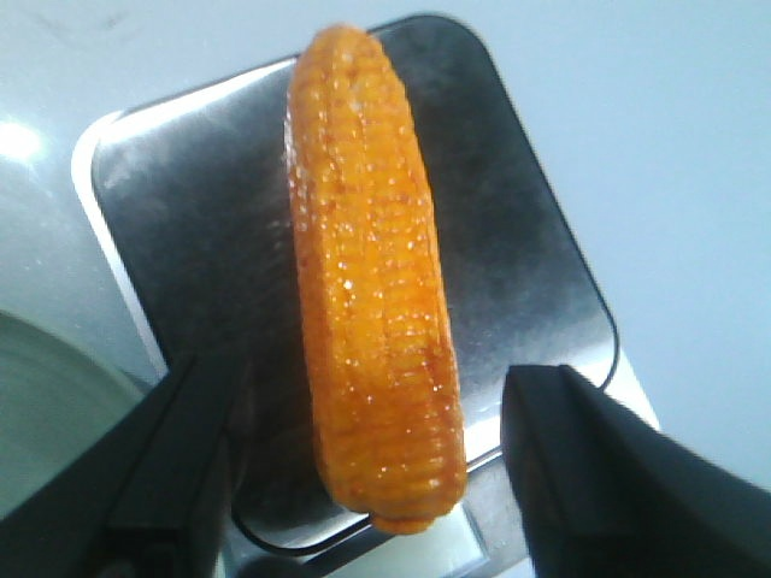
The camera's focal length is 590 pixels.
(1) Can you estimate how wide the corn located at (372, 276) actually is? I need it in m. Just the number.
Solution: 0.038
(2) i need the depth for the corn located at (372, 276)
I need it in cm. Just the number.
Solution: 14.6
